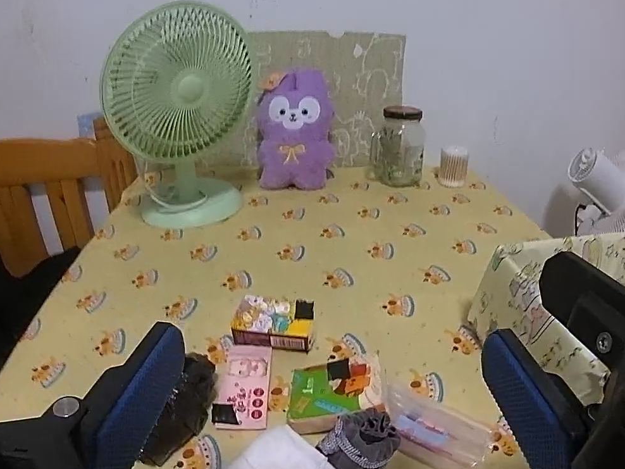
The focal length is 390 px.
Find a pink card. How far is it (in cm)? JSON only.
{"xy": [244, 383], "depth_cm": 29.5}
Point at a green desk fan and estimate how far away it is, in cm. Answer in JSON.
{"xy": [175, 106], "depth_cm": 44.2}
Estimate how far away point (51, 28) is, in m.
0.584
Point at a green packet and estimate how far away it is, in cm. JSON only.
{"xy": [333, 387], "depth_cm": 26.9}
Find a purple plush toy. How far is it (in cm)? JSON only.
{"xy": [295, 137], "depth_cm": 66.8}
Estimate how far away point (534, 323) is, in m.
0.253
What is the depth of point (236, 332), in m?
0.340
